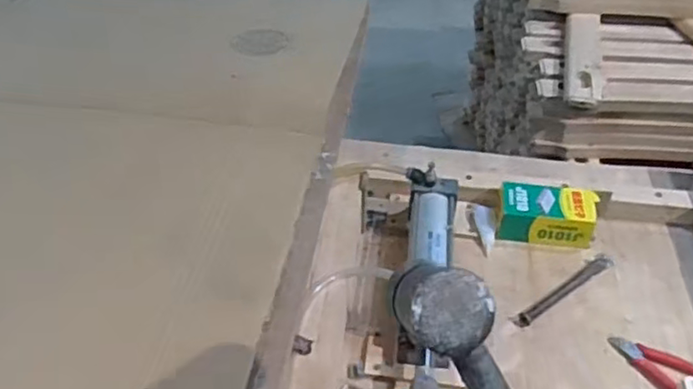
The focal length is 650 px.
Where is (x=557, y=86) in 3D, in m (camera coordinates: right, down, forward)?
(0.392, -0.201, 1.206)

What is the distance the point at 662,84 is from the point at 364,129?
1111mm

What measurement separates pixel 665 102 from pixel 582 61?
17.2 cm

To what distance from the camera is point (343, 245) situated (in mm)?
778

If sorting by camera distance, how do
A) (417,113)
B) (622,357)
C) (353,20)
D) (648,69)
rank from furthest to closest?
(417,113)
(648,69)
(353,20)
(622,357)

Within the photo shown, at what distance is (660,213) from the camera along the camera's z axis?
893mm

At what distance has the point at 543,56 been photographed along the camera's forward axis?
1.300 meters

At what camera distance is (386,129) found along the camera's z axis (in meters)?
2.214

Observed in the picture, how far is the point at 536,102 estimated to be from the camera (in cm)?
126.8

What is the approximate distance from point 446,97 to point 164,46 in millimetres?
1457

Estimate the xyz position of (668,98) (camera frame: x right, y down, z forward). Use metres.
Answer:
(0.614, -0.184, 1.236)

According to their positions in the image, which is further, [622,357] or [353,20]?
[353,20]

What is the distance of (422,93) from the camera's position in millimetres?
2202

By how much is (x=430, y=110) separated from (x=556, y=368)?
5.066 feet

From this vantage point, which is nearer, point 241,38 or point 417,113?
point 241,38

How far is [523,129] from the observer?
145.2cm

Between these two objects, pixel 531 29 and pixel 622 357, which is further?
pixel 531 29

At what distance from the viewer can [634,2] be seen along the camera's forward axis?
1341 mm

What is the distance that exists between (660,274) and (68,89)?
0.789 metres

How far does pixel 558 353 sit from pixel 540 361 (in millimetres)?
25

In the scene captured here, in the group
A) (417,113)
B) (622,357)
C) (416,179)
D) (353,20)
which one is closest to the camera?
(622,357)

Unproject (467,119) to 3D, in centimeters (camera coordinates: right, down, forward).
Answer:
(40.0, -24.8, 214.9)

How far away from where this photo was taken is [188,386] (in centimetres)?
53.7
